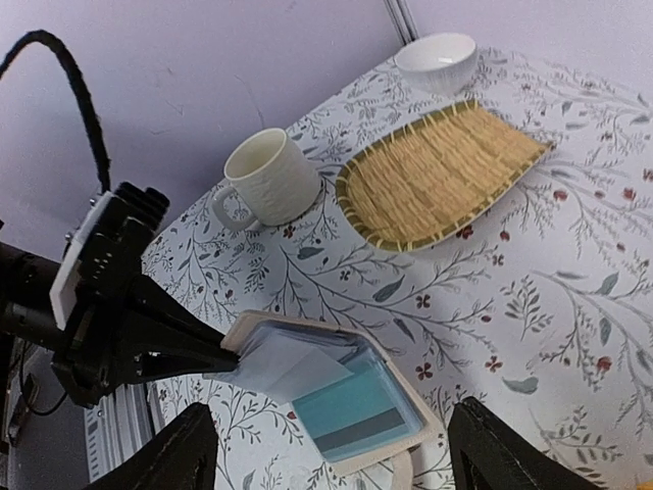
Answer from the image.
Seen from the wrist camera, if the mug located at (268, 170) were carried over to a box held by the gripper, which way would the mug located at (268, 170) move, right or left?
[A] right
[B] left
A
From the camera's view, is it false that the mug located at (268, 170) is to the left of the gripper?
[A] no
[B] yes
A
